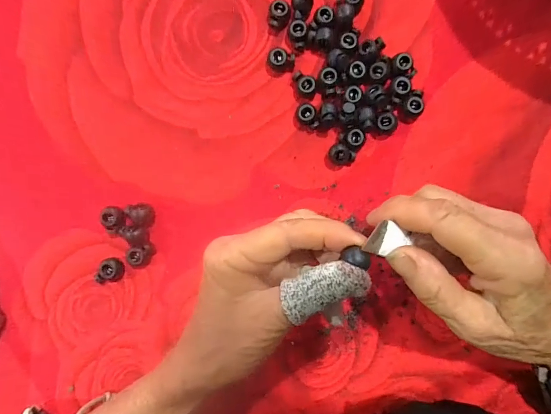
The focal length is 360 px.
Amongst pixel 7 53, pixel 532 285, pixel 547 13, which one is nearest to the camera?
pixel 532 285

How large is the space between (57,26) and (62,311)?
200mm

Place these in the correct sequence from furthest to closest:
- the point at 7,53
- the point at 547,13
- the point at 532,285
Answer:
the point at 7,53, the point at 547,13, the point at 532,285

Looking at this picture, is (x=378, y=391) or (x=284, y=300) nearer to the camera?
(x=284, y=300)

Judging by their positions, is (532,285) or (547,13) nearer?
(532,285)

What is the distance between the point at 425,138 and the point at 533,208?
96 mm

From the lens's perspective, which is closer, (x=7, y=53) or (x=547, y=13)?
(x=547, y=13)

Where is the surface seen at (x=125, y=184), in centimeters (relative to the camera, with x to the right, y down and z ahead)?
(-10.6, -1.6, 26.7)

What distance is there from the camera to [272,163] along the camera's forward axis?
26.5 cm

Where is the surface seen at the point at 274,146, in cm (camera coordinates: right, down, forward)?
(0.0, -4.4, 26.4)

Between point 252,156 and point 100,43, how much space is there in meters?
0.130

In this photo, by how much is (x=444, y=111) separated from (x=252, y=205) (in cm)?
15.8

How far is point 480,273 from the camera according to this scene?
0.160 metres

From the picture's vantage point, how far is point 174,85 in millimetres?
263

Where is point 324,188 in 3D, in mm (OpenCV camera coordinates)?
(37, -13, 261)

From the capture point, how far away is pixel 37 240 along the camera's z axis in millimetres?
273

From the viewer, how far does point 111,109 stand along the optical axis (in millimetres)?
266

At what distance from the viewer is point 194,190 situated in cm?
26.8

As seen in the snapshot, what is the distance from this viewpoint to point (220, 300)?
19.2 cm

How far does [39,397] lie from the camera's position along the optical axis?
0.272 metres

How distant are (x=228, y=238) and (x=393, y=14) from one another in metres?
0.199

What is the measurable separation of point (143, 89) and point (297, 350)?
8.62 inches

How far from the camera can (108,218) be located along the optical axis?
260 millimetres
